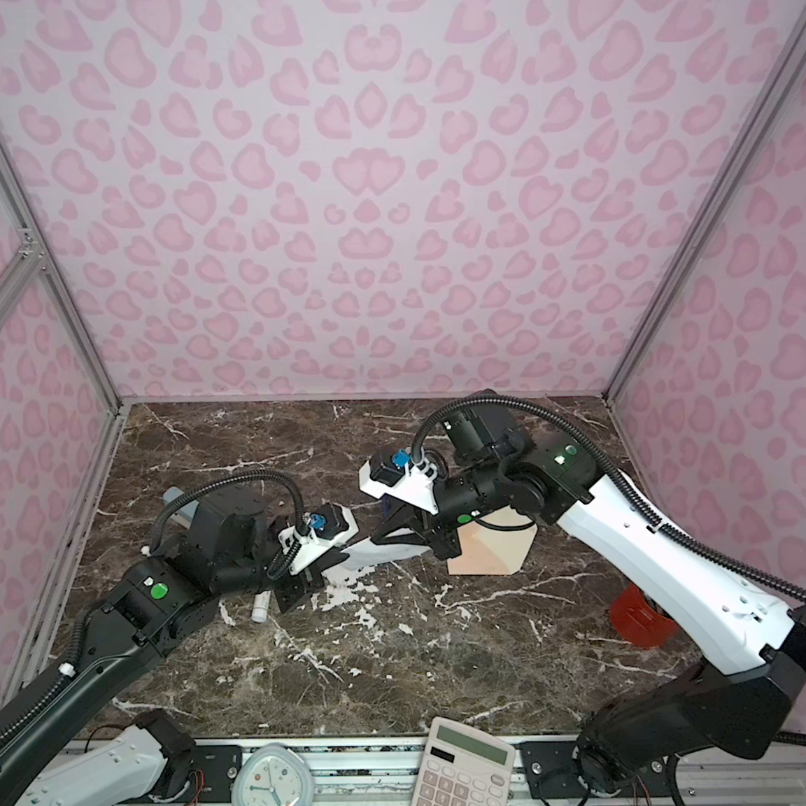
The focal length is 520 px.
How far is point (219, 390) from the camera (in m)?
1.26
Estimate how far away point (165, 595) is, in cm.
49.1
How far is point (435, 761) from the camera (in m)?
0.74
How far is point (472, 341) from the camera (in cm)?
116.1
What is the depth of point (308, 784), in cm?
71.2
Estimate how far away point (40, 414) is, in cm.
100.4
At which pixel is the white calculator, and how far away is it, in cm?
(460, 767), 73.2 cm
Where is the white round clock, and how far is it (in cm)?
(273, 788), 70.9 cm
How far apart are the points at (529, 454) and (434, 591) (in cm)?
49.5
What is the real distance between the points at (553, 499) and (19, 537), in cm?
89.4
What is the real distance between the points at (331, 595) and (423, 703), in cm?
22.7
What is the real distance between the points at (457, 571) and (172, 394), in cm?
77.5
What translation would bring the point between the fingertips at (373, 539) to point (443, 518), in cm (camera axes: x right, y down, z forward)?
7.3, -3.7, -7.2
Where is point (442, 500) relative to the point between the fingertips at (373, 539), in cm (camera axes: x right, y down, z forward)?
7.2, -5.7, -7.3
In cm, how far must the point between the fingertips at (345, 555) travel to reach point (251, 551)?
15.0
